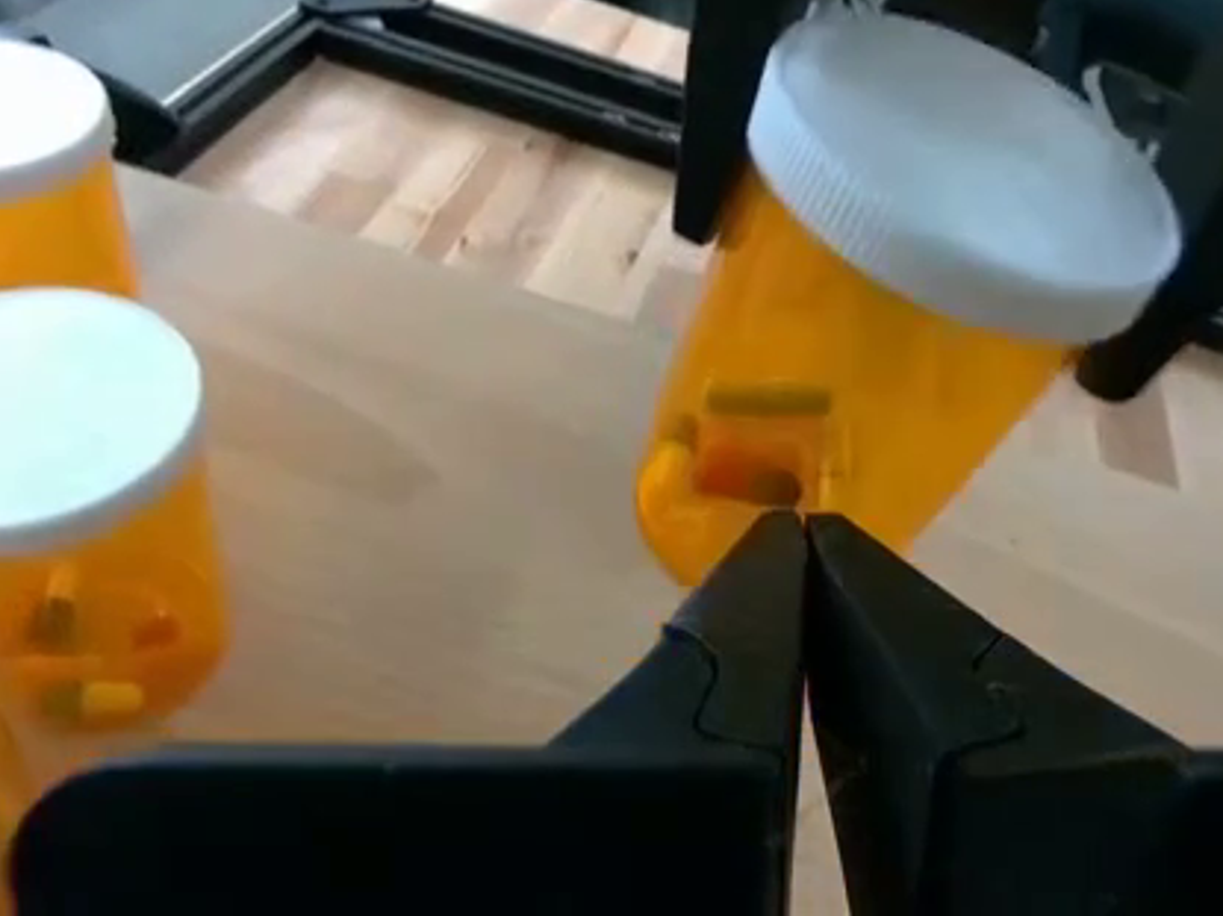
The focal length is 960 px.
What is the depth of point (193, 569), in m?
0.15
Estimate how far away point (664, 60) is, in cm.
66.3
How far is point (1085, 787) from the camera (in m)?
0.04
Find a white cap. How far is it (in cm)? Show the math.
Position in the image: (938, 160)
Edge pixels: (763, 72), (1155, 283)
Size in pixels = sqrt((1155 - 763)^2 + (283 - 72)^2) = 445 px
True size: about 4.7 cm
Depth = focal length * true size / size in pixels = 960 * 4.7 / 445 = 10.1 cm
